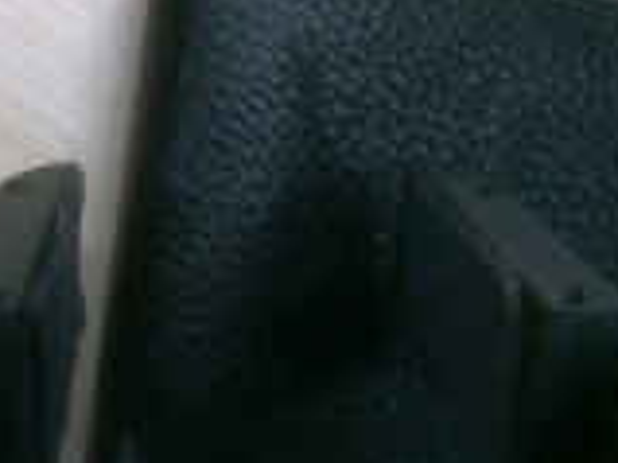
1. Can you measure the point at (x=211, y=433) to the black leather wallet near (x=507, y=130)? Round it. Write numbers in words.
Five centimetres
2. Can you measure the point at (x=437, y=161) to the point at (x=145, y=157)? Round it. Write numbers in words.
Four centimetres
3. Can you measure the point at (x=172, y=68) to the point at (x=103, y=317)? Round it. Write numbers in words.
Three centimetres
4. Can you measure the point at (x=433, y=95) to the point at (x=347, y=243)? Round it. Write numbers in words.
Two centimetres
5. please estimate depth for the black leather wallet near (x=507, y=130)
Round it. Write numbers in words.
Eleven centimetres
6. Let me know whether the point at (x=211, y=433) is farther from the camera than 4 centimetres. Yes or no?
Yes
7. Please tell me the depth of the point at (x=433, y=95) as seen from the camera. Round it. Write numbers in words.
Ten centimetres
